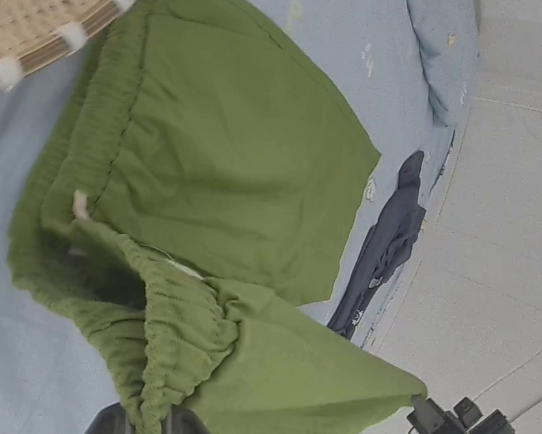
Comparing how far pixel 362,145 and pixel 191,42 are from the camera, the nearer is pixel 191,42.
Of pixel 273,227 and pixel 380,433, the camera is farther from pixel 380,433.
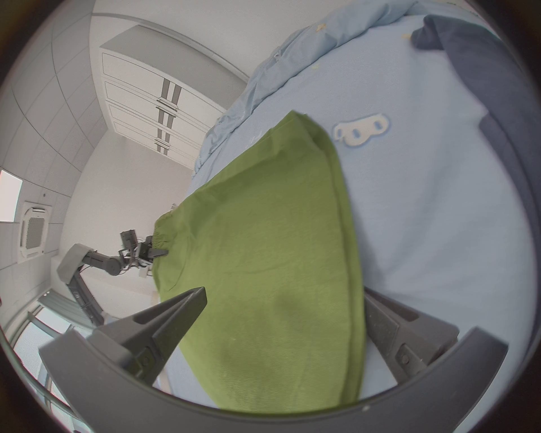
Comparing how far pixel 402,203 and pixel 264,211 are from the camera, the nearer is pixel 402,203.
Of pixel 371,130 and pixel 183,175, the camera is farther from pixel 183,175.
